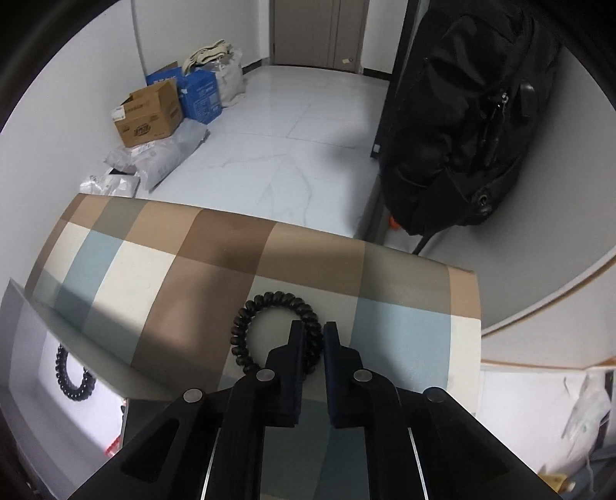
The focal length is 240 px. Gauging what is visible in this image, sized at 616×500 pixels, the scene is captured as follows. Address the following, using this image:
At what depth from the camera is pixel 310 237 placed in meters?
0.155

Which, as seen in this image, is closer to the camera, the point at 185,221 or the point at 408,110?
the point at 185,221

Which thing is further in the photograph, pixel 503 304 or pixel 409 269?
pixel 503 304

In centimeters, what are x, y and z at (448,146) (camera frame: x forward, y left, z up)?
(20.0, -14.3, 12.9)

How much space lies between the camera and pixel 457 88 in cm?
14.4

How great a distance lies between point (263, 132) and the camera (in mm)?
932

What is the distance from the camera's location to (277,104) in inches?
43.16

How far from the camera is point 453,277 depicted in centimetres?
14.3

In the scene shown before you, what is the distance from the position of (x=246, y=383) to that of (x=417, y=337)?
0.321 ft

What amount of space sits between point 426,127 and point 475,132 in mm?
57

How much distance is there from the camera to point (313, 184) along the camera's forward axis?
0.773 m

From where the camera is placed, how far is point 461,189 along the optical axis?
211 mm

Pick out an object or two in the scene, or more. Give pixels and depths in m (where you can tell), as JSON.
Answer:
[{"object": "black spiral hair tie", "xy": [275, 333]}, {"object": "checked tablecloth", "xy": [192, 246], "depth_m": 0.149}]

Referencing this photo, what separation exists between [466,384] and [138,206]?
285 millimetres

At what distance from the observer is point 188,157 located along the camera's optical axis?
83.5 cm

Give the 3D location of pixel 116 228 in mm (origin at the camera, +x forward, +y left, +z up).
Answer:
(154, 176, 35)

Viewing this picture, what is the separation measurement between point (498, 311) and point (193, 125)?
1.172 metres

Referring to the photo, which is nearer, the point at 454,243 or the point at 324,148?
the point at 454,243
